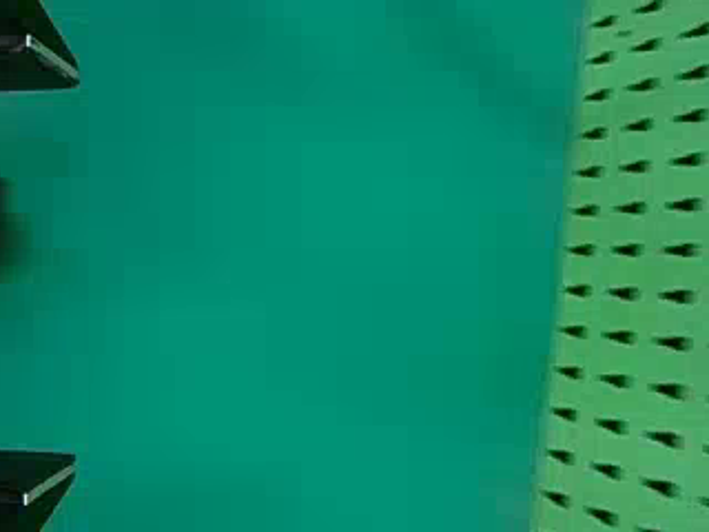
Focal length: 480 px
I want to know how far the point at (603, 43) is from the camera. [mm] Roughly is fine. 642 millimetres
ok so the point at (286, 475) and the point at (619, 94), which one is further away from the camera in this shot the point at (619, 94)
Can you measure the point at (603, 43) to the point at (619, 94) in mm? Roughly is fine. 79 millimetres
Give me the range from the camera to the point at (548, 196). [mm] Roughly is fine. 615 millimetres
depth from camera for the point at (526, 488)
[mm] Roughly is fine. 596 millimetres
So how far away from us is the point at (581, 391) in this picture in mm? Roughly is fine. 589 millimetres
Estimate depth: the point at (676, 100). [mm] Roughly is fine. 573 millimetres
